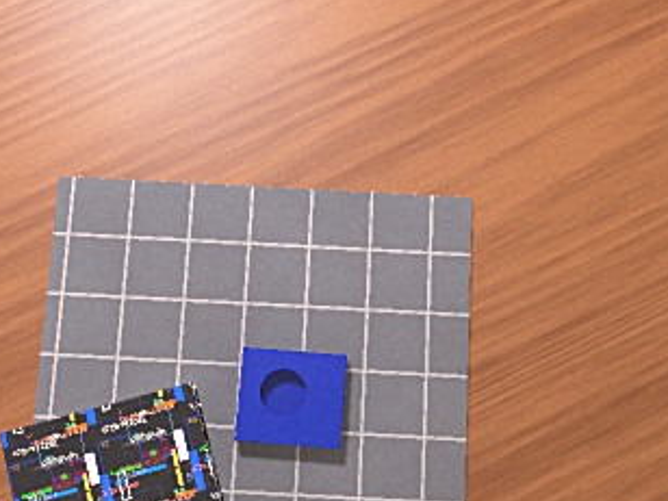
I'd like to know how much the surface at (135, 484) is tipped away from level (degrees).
0
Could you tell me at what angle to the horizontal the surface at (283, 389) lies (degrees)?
0
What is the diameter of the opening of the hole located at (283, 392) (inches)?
1.1
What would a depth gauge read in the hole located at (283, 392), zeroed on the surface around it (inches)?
0.4
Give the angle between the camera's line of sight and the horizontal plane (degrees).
79
